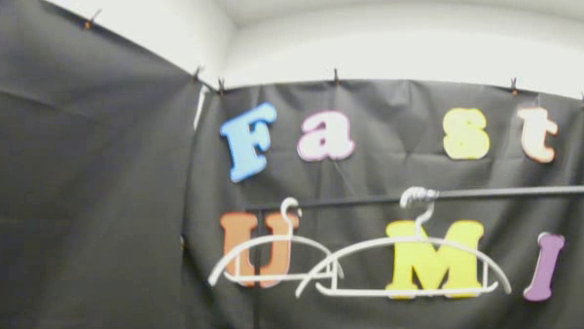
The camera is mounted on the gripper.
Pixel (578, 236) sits 709 mm from the camera.
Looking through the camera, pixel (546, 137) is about 927 mm away.
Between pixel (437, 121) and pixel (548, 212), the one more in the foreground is pixel (548, 212).
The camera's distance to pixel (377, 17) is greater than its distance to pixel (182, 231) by 1129 mm.
